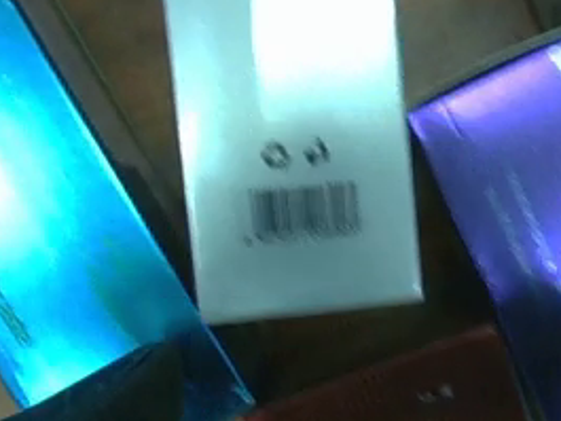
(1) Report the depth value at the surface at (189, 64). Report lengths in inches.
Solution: 5.8 in
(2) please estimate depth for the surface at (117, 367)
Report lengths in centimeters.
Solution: 13.4 cm
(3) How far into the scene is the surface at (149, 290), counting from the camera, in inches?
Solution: 6.3 in
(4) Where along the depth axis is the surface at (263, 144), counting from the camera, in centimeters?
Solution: 14.7 cm
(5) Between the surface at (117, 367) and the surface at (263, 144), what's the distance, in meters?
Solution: 0.044 m
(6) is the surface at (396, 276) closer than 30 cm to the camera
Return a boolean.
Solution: true
